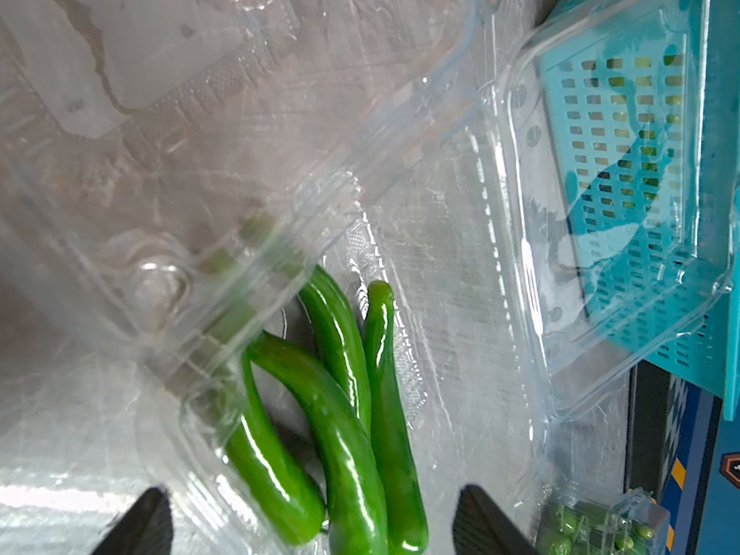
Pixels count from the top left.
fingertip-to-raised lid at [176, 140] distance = 9.9 cm
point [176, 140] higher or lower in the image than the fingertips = higher
